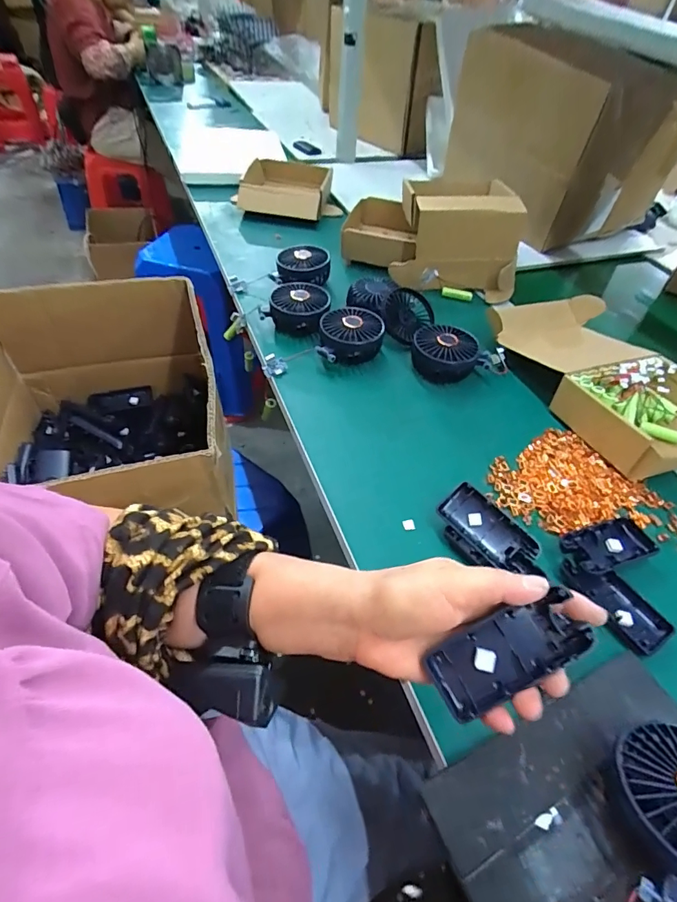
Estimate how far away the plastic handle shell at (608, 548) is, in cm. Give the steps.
Endpoints: (569, 560), (645, 533)
Actual span ≈ 7.7 cm
Span in the image = √((645 − 569)² + (560 − 533)²) = 81 px
Focal length ≈ 450 px
Depth = focal length × actual span / span in the image = 450 × 7.7 / 81 = 42.8 cm
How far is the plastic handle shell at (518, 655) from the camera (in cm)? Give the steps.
Endpoints: (427, 679), (572, 595)
Actual span ≈ 9.9 cm
Span in the image = √((572 − 427)² + (679 − 595)²) = 168 px
Depth = focal length × actual span / span in the image = 450 × 9.9 / 168 = 26.5 cm
